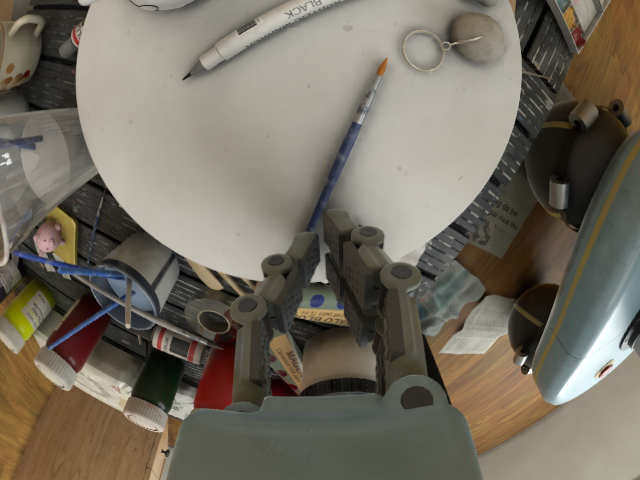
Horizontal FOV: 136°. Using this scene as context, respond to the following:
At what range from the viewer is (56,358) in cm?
18.7

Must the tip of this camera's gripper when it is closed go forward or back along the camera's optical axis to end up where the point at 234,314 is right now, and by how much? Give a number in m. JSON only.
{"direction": "back", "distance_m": 0.050}

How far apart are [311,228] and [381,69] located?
0.321 feet

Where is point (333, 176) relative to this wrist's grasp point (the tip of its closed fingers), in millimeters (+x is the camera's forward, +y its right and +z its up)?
(-2, 6, 41)

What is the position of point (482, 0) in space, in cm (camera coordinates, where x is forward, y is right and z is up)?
(8.4, 8.6, 12.7)

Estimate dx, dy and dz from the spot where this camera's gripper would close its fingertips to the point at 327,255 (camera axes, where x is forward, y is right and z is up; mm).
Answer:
(5, 3, -2)

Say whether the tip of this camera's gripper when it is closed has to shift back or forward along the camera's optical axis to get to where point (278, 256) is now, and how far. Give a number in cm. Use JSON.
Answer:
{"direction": "back", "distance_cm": 1.9}

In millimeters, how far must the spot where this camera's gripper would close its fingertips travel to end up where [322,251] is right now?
28

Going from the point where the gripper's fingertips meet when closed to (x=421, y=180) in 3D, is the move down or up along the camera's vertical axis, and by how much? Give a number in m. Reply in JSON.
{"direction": "up", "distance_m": 0.042}

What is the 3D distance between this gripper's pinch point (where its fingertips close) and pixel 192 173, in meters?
0.091

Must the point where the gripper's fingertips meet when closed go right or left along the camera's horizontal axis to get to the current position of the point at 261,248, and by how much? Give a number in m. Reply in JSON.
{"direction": "left", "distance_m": 0.039}

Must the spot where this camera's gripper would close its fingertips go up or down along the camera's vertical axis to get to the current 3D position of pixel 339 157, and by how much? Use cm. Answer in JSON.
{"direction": "up", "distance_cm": 5.1}

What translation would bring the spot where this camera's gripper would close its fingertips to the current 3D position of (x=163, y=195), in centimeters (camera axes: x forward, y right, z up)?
(0.8, -10.2, 3.6)

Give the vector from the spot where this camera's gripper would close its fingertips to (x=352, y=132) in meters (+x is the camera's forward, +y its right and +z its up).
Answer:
(-0.015, 0.016, 0.062)

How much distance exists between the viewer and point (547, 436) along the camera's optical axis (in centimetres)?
101.5

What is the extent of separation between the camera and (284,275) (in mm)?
121

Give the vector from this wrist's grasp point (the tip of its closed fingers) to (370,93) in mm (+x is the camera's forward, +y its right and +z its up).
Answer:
(-25, 24, 81)

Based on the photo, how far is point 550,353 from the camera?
0.843 ft
